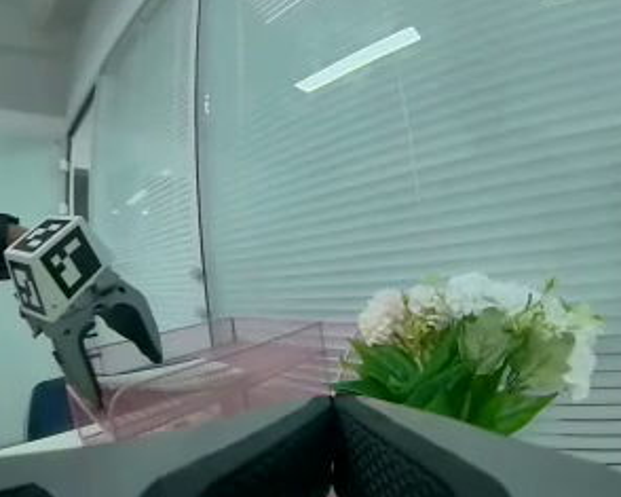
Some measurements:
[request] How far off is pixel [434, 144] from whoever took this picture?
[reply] Approximately 41.6 centimeters
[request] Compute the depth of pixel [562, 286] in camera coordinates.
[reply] Approximately 31.5 centimeters
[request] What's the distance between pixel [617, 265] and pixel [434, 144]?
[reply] Approximately 28.4 centimeters
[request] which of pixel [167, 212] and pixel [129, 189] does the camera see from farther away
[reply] Pixel [129, 189]
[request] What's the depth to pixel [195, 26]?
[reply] Approximately 83.8 centimeters
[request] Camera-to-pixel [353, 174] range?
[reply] Approximately 50.4 centimeters
